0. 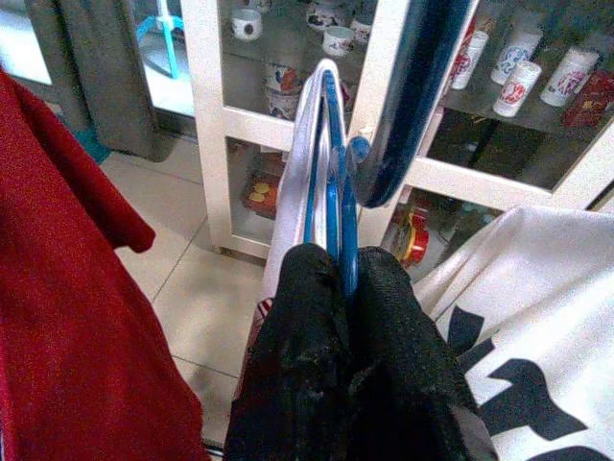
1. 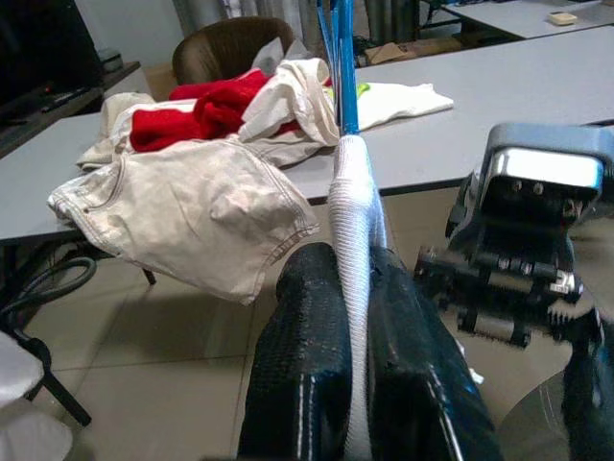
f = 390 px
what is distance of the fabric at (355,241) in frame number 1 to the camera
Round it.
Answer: Looks like 0.08 m.
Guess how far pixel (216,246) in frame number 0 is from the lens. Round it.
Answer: Around 1.07 m.
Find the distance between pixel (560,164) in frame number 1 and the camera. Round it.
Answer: It's about 0.15 m away.
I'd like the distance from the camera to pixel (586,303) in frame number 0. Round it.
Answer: It's roughly 0.19 m from the lens.
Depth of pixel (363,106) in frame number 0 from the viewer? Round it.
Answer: Roughly 0.67 m from the viewpoint.
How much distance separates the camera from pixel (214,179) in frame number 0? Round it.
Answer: Around 0.88 m.
